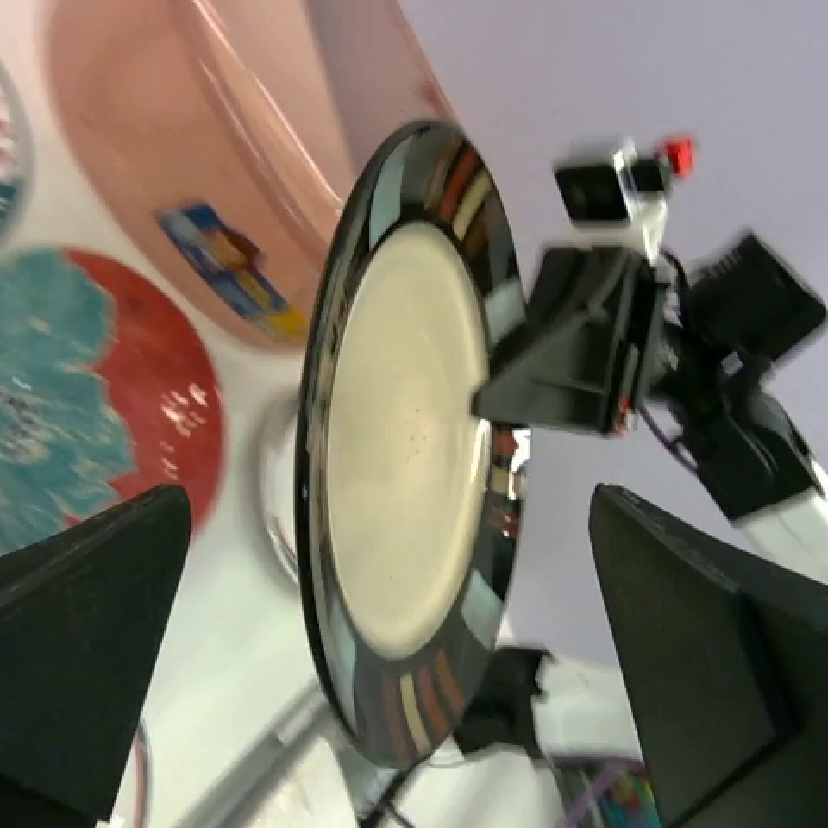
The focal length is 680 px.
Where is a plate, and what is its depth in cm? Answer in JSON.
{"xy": [411, 487], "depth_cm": 27.8}
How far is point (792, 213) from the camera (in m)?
0.68
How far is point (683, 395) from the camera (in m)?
0.42
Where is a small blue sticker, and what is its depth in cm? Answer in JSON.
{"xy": [223, 254], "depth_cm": 46.5}
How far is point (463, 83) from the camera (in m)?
0.78
